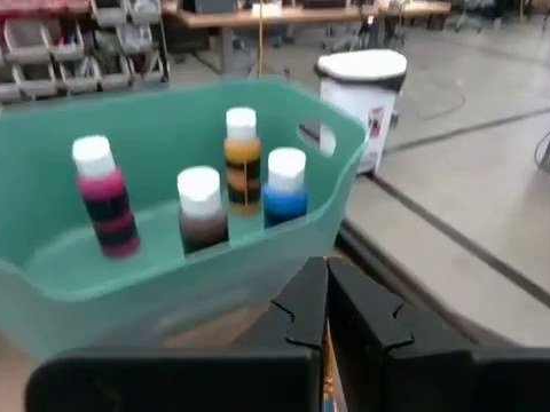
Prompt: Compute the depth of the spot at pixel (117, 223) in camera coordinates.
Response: Approx. 30.4 cm.

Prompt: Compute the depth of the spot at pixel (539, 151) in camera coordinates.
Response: Approx. 228.3 cm.

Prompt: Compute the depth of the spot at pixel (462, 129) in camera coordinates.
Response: Approx. 253.8 cm.

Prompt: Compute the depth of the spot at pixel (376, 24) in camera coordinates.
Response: Approx. 259.7 cm.

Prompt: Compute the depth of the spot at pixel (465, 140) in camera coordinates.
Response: Approx. 240.7 cm.

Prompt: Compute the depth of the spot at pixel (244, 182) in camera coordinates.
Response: Approx. 35.0 cm.

